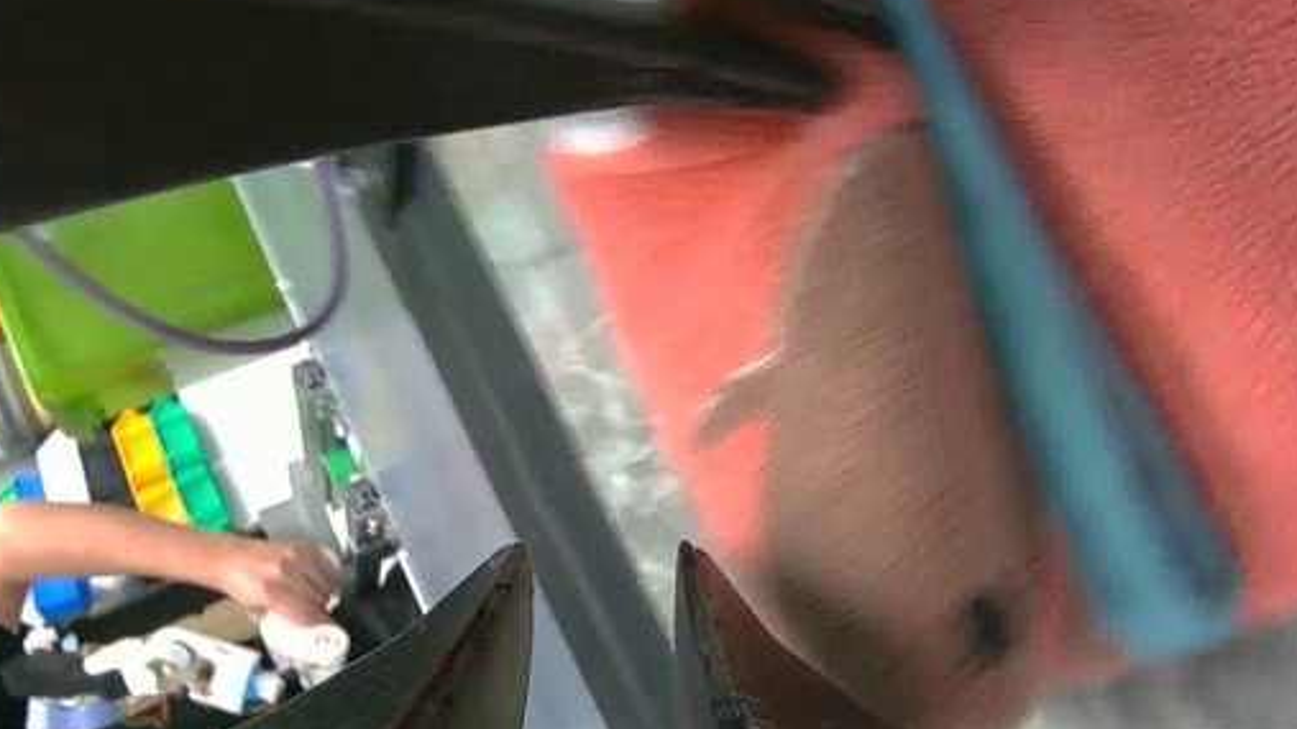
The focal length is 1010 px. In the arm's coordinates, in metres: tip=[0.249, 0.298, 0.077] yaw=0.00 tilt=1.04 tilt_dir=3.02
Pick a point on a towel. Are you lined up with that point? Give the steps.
Towel: at (1231, 144)
Going straight down, the gripper lands at: (938, 416)
Error right in the picture ≈ 0.029 m
Error up in the picture ≈ 0.063 m
Picture right, in the arm's axes = (cos(yaw), sin(yaw)) = (cos(0.00), sin(0.00)) = (1.000, 0.000)
Picture up, in the arm's axes = (-sin(yaw), cos(yaw)) = (0.000, 1.000)
Move = error right · picture right + error up · picture up = 0.029 · (1.000, 0.000) + 0.063 · (0.000, 1.000) = (0.029, 0.063) m
Goal = tip + move = (0.249, 0.298) + (0.029, 0.063) = (0.278, 0.361) m
Length of the move = √(0.029² + 0.063²) = 0.069 m
Lined up (within 0.02 m)? 0.069 ≥ 0.02, so no
